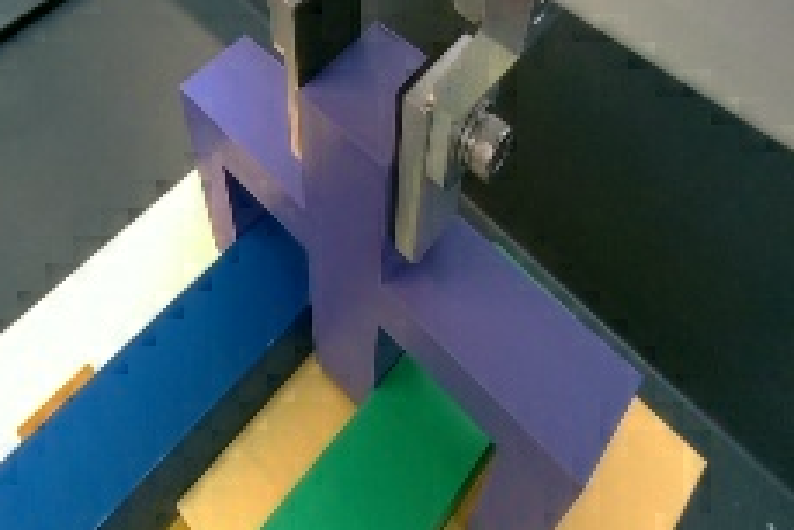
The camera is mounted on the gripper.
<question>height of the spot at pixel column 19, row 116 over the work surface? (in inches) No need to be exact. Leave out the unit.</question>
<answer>0</answer>
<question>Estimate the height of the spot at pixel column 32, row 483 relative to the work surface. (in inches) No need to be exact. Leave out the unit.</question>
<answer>3</answer>
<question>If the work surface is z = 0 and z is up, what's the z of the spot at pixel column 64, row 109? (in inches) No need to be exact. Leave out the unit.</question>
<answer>0</answer>
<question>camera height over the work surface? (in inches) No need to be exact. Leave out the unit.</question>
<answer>10</answer>
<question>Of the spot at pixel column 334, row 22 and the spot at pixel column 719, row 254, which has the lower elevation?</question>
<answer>spot at pixel column 719, row 254</answer>
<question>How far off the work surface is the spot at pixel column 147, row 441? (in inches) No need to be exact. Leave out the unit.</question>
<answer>3</answer>
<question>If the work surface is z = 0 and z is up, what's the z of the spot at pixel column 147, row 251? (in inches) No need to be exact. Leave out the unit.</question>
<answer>2</answer>
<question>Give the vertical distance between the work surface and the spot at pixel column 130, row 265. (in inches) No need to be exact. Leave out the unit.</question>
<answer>2</answer>
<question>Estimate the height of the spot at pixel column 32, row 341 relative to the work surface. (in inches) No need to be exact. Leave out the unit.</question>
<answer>2</answer>
